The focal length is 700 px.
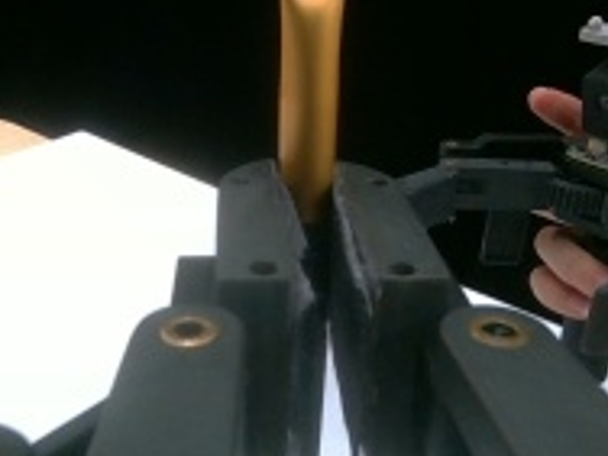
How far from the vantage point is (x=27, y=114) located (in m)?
1.513

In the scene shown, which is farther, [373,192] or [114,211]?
[114,211]

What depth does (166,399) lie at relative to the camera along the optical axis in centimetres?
6.1

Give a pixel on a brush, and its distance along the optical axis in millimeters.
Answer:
(312, 56), 98 millimeters

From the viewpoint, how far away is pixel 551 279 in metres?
0.344

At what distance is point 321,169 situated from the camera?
0.341ft

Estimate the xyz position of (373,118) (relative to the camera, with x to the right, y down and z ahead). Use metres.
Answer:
(0.118, -0.194, 1.235)

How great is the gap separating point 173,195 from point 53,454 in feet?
1.662

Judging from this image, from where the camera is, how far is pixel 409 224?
0.091 meters

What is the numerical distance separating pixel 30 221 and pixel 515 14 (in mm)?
886

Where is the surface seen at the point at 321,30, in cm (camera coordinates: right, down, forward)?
(0.2, -2.8, 9.7)

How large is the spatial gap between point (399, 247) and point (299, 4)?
1.46 inches

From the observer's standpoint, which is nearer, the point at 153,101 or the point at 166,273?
the point at 166,273

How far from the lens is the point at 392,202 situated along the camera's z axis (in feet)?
0.319

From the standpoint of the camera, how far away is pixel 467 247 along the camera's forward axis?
3.995 ft

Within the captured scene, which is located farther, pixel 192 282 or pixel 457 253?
pixel 457 253

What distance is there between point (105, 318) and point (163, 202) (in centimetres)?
16.8

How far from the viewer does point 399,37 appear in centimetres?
117.6
